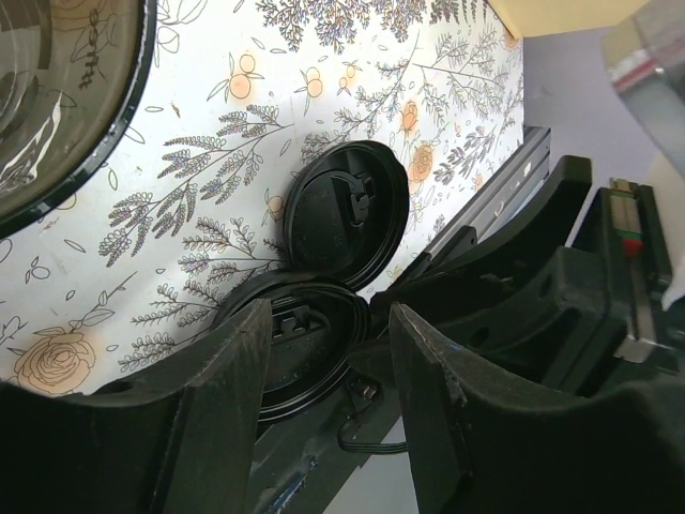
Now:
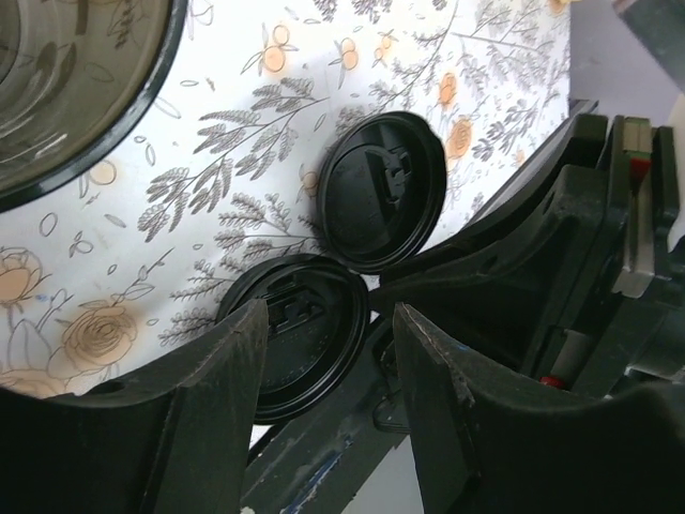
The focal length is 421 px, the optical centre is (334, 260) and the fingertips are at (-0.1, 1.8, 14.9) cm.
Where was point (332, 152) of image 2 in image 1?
[300, 178]
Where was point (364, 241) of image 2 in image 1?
[328, 263]
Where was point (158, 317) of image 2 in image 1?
[119, 342]
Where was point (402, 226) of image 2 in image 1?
[365, 248]
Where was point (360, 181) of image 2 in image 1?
[325, 205]
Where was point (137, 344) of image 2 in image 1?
[95, 370]
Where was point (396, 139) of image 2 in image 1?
[361, 165]
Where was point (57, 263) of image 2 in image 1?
[11, 290]
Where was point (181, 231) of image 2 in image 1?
[143, 256]
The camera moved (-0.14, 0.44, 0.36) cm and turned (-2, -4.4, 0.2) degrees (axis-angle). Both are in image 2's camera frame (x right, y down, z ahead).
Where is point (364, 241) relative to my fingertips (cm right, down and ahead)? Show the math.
In image 1: (328, 263)
Lens distortion: small
With the camera's turn undone = (328, 263) rotated by (2, 4.4, -0.2) degrees = (360, 248)
Shift in y = 248 - 241 = 7 px, too small to triangulate
Depth ≈ 25.3 cm
Right of the camera = (x - centre x) · depth / focal length = (364 - 334) · 25.3 / 421 = 1.8 cm
Down from the camera = (y - centre y) · depth / focal length = (241 - 260) · 25.3 / 421 = -1.1 cm
Offset = (right, down, depth) - fingertips = (1.8, -1.1, 25.3) - (-0.1, 1.8, 14.9) = (1.9, -2.9, 10.4) cm
If I closed now, would that point be between the fingertips? no
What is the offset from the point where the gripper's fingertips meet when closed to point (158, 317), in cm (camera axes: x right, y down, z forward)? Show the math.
In image 1: (119, 342)
Lens distortion: small
With the camera's turn undone = (119, 342) rotated by (2, 4.4, -0.2) degrees = (160, 325)
Shift in y = 325 - 317 = 8 px, too small to triangulate
Depth ≈ 18.2 cm
Right of the camera = (x - centre x) · depth / focal length = (158 - 334) · 18.2 / 421 = -7.6 cm
Down from the camera = (y - centre y) · depth / focal length = (317 - 260) · 18.2 / 421 = 2.5 cm
Offset = (right, down, depth) - fingertips = (-7.6, 2.5, 18.2) - (-0.1, 1.8, 14.9) = (-7.5, 0.7, 3.3) cm
If I closed now, would that point be between the fingertips? no
